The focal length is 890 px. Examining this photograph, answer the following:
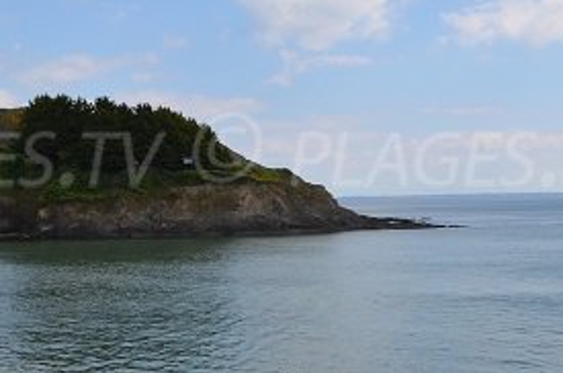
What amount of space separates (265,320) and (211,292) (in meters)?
11.2

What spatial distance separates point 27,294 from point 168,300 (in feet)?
27.2

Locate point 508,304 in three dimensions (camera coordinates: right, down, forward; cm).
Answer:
(1119, 582, 4364)

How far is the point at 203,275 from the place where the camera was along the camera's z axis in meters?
58.9

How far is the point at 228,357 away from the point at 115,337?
20.1 feet

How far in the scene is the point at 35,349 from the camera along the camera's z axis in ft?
100

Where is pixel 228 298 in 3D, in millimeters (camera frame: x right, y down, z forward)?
(-2763, 5808, 46063)

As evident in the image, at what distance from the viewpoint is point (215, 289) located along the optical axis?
49974 millimetres

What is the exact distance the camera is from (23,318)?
38.1m

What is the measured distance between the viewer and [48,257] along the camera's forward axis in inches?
2975

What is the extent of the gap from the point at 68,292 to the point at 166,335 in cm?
1706

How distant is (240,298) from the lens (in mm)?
46090

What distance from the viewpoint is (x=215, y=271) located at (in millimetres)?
62354

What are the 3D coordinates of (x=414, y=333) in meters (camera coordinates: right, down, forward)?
(5.17, 5.70, 34.45)

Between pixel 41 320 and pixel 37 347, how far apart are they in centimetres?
682

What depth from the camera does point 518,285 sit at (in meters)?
52.9

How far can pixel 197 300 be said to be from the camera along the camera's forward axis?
147 ft
